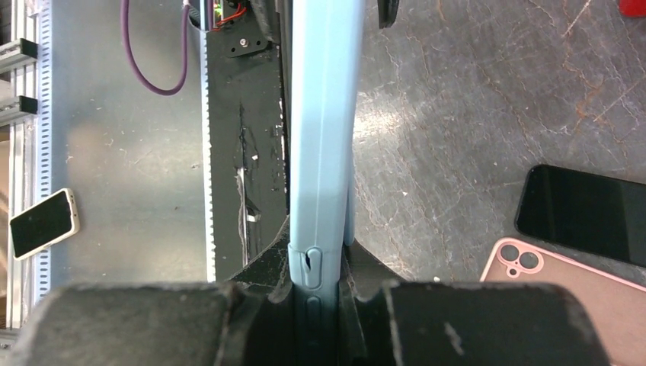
Tell me which of point (271, 145) and point (479, 77) sits nearer to the lens. Point (479, 77).
Is point (576, 239) less than 500 mm from the camera? True or false? True.
Estimate the distance that separates point (305, 199) and point (609, 53). (Unit: mm) Around 388 mm.
Estimate the distance between the camera and point (305, 199). (Unit: mm) Around 66 mm.
What depth would a depth sensor at the camera report for point (565, 93), in mm? Around 319 mm.
How far away does point (29, 86) sit from the point where this was shot, in mm? Around 619 mm.
Measure how far point (271, 145) and point (576, 239) are from each other. (Unit: mm) Around 344 mm.
Point (479, 77) and point (29, 86): distance, in mm? Around 777 mm.
